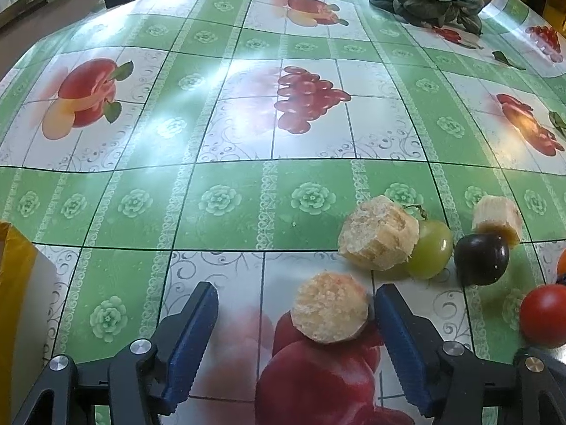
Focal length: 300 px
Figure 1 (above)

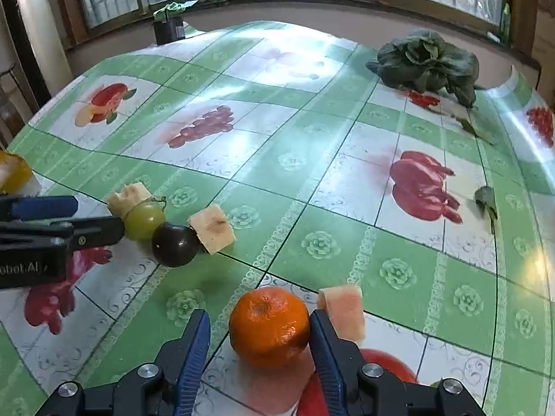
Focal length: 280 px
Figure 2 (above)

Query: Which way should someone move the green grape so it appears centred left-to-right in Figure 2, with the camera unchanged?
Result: right
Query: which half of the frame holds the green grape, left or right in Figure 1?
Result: right
